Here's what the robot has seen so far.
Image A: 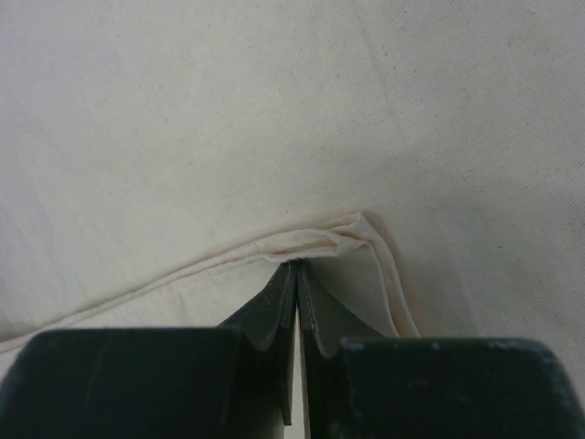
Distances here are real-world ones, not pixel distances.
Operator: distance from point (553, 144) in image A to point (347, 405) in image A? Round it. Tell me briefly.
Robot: roughly 9 cm
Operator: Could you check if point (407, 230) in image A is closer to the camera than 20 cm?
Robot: yes
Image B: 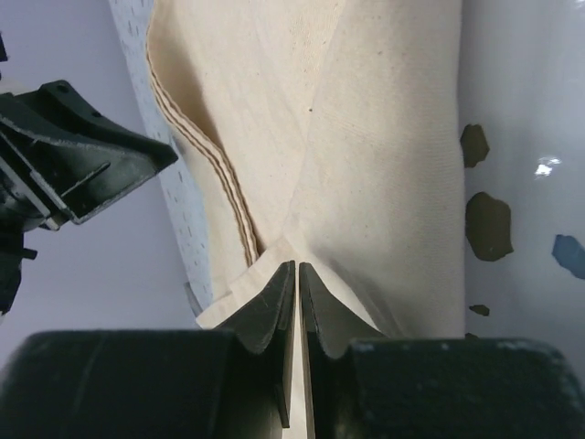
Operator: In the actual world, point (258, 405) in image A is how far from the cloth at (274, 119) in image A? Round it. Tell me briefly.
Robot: About 10 cm.
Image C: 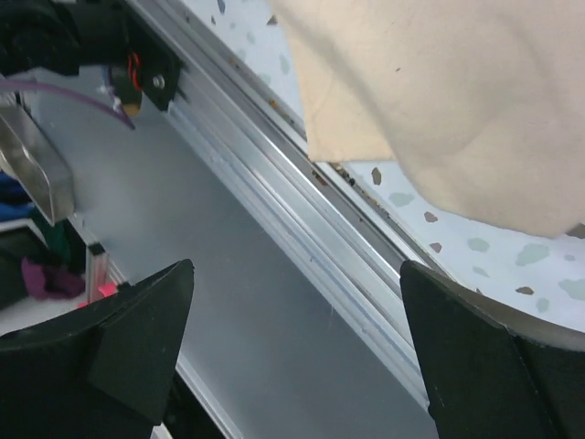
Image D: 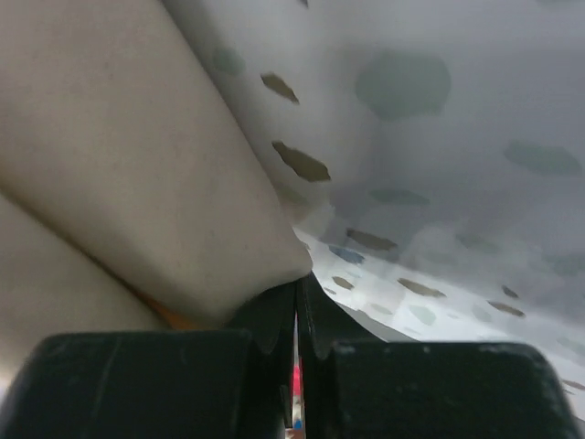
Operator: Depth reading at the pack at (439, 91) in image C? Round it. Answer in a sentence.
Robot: Its depth is about 17 cm.
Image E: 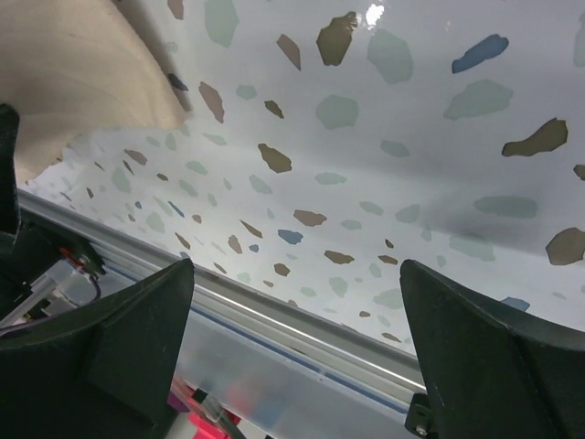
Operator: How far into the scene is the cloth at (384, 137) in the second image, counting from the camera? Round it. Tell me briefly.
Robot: Close to 10 cm.
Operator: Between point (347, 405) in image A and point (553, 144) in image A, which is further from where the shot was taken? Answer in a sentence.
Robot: Point (553, 144) in image A is the more distant one.
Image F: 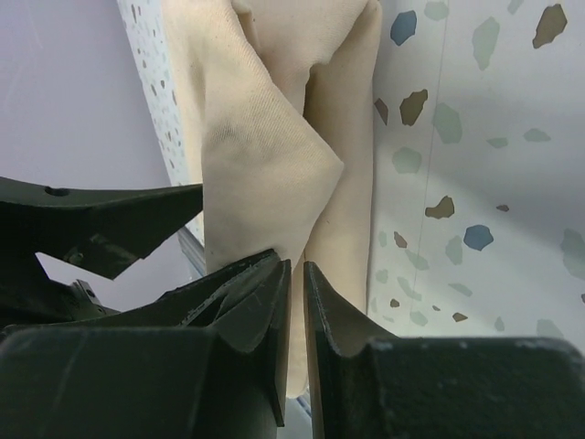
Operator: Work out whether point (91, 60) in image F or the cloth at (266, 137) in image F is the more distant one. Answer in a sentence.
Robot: Point (91, 60) in image F is further away.
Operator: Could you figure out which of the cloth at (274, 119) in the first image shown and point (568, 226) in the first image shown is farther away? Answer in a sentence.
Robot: It would be the cloth at (274, 119) in the first image shown.
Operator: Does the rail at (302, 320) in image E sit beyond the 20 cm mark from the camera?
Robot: yes
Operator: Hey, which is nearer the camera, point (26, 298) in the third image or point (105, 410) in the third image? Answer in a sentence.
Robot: Point (105, 410) in the third image is closest.
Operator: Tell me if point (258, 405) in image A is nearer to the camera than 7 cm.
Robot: yes
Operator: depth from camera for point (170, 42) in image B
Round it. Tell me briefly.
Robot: 24 cm.
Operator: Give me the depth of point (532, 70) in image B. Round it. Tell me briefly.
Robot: 7 cm from the camera.
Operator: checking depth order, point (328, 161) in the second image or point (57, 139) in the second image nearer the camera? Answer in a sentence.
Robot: Point (328, 161) in the second image is closer.
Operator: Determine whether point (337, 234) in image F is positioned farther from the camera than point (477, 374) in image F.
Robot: yes
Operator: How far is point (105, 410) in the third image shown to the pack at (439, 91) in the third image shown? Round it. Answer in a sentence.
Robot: It's about 17 cm.
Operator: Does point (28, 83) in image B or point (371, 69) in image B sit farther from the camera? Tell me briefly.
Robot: Farther: point (28, 83) in image B
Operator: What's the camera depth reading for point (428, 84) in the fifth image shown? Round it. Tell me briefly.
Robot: Roughly 12 cm.
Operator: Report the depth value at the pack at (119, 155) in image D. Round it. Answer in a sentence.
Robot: The camera is 8 cm from the pack at (119, 155) in image D.
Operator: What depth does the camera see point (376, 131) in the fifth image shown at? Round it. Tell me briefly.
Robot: Roughly 14 cm from the viewpoint.
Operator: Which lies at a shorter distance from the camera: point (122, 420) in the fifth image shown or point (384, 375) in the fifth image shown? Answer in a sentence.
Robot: That's point (122, 420) in the fifth image shown.
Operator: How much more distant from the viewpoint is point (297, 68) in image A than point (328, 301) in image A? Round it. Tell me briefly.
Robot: Just about 2 cm.
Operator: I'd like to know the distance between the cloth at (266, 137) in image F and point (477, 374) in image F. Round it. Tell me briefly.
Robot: Close to 11 cm.
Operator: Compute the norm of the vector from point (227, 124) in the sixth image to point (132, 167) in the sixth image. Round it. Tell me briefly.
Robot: Roughly 63 cm.
